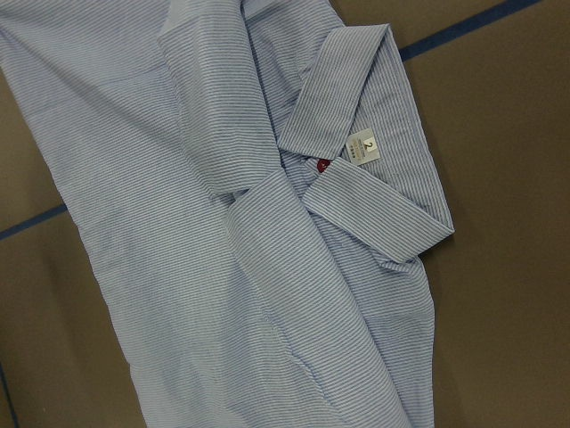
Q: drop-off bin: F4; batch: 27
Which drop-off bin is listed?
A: The drop-off bin is F4.
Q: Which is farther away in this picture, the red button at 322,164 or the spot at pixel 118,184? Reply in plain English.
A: That would be the spot at pixel 118,184.
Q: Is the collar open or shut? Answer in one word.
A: Open
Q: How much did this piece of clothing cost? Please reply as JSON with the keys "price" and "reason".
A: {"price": null, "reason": "The photo doesn't show what it cost, so I can't tell."}
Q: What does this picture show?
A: A blue and white striped shirt with a collar lies on a brown surface marked with dark blue lines.
